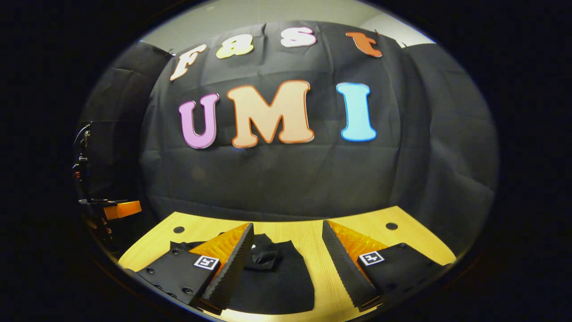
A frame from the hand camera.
How far do you reckon the table at x=308, y=232 is from the spot at x=277, y=281, in centimetres? Leave out the unit.
23.0
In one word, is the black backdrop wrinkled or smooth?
Wrinkled
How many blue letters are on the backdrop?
There is one blue letter.
Order the spot at x=277, y=281 and the table at x=308, y=232 by distance to the camera: which is closest?
spot at x=277, y=281
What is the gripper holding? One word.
Nothing
is the point at x=212, y=197 further away than 100 centimetres from cam
no
